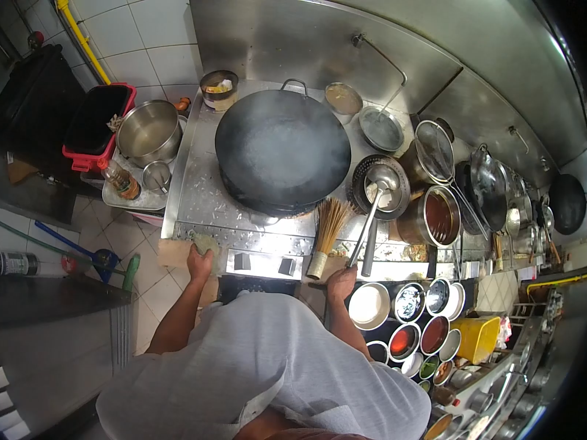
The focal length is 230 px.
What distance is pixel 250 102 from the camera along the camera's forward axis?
69.8cm

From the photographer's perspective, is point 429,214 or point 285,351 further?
point 429,214

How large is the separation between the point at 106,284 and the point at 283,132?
4.940 ft

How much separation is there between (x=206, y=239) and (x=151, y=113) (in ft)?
1.812

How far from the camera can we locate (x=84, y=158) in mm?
659

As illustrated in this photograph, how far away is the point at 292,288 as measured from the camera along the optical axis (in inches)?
56.66

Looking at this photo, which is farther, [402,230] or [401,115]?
[401,115]

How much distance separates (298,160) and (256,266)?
384 mm

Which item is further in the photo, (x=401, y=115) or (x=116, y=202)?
(x=401, y=115)

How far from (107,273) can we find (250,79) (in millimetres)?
1531

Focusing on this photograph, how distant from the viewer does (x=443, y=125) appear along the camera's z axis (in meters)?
0.949

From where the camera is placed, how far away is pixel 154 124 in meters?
0.759

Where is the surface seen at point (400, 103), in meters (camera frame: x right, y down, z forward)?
(0.607, -0.618, 1.016)

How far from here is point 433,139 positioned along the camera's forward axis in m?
0.760

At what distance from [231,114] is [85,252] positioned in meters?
1.494

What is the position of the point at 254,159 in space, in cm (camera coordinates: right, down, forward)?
(-12.8, -20.2, 72.4)

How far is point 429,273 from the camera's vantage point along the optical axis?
82.8cm

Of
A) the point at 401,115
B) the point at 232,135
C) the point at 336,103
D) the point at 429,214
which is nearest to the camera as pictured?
the point at 232,135

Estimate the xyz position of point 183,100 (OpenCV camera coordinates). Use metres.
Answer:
(-0.639, -0.718, 1.088)

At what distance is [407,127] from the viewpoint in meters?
1.026

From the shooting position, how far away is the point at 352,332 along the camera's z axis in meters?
0.519

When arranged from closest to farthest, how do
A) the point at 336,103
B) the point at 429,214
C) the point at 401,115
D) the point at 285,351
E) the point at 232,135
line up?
the point at 285,351, the point at 232,135, the point at 336,103, the point at 401,115, the point at 429,214

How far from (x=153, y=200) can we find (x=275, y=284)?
0.912m
